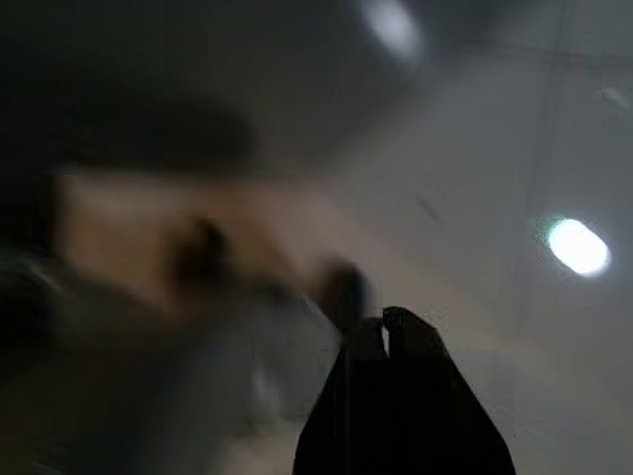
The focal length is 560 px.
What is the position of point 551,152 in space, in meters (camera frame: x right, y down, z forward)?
(0.263, -0.096, 0.607)

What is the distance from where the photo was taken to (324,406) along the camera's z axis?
0.256 ft

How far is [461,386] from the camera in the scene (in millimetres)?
79

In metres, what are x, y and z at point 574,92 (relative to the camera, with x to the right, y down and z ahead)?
(0.286, -0.161, 0.599)

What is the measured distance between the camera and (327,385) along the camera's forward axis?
8.2 centimetres

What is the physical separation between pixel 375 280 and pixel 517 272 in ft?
0.54

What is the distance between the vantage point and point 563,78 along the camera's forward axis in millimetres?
600

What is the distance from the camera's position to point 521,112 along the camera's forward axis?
2.000 feet

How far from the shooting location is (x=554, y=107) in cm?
60.3

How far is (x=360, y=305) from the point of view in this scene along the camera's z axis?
0.66 m

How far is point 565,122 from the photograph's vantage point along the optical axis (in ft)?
1.98

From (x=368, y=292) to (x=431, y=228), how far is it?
0.10 meters

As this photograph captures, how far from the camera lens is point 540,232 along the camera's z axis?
2.021 feet

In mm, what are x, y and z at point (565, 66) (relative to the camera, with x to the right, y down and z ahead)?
(276, -190, 599)
